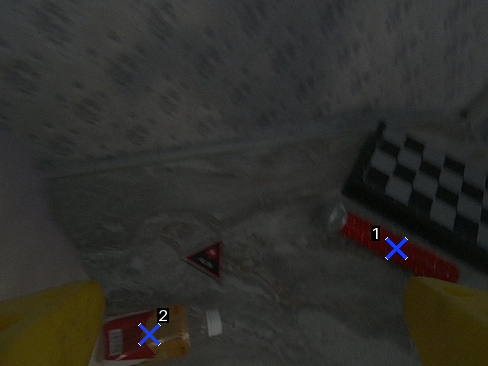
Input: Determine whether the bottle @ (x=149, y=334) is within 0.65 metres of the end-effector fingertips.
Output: Yep.
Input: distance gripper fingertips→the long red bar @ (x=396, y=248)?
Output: Approximately 0.430 metres.
